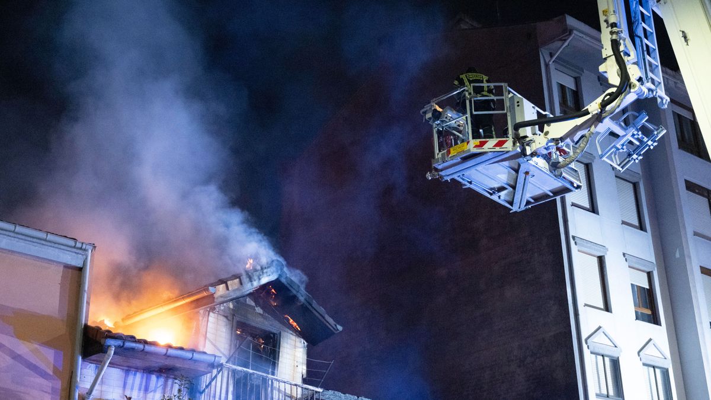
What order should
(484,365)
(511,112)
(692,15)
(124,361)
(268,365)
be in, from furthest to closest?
1. (484,365)
2. (268,365)
3. (124,361)
4. (511,112)
5. (692,15)

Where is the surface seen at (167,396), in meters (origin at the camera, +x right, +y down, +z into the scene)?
(-3.35, 3.52, 13.03)

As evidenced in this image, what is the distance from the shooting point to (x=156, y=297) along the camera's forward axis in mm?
23922

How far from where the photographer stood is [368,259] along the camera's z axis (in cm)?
2430

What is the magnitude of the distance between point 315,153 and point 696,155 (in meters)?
13.3

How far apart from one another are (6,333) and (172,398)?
2.94 metres

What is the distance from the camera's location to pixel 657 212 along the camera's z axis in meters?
22.4

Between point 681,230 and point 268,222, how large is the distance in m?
14.5

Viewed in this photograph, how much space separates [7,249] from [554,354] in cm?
1316

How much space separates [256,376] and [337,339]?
9.02 metres

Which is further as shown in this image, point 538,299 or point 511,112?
point 538,299

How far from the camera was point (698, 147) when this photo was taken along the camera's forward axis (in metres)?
24.1

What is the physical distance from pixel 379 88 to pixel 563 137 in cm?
1680

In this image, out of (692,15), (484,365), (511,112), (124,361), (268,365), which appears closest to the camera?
(692,15)

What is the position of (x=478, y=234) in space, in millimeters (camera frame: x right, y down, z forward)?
(3590, 1003, 21281)

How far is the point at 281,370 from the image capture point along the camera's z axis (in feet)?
55.6

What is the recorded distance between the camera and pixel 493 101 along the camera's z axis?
10.3 metres

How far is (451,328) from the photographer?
2116 cm

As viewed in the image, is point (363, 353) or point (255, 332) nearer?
point (255, 332)

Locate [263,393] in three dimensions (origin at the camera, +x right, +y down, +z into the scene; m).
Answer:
(-1.95, 4.12, 15.49)

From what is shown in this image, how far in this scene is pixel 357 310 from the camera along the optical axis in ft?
78.9

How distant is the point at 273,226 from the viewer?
28.1 metres

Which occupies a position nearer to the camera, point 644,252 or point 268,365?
point 268,365
